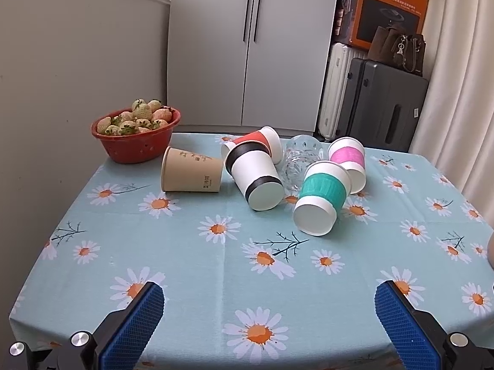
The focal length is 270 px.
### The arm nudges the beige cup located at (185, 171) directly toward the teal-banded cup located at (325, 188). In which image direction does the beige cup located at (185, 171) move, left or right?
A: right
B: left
A

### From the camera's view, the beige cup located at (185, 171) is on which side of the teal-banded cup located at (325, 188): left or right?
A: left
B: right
A

